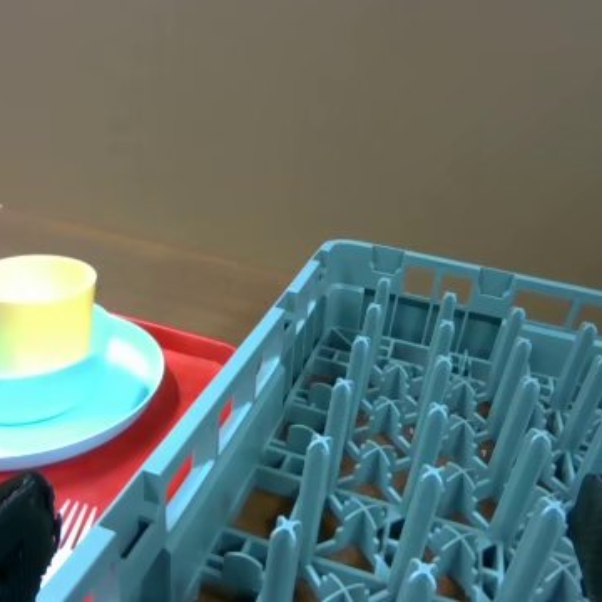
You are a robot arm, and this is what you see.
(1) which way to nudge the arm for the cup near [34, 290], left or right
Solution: left
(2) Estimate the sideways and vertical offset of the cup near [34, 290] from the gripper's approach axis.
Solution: left: 19.1 cm, down: 7.6 cm
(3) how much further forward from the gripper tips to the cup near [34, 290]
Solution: 26.3 cm
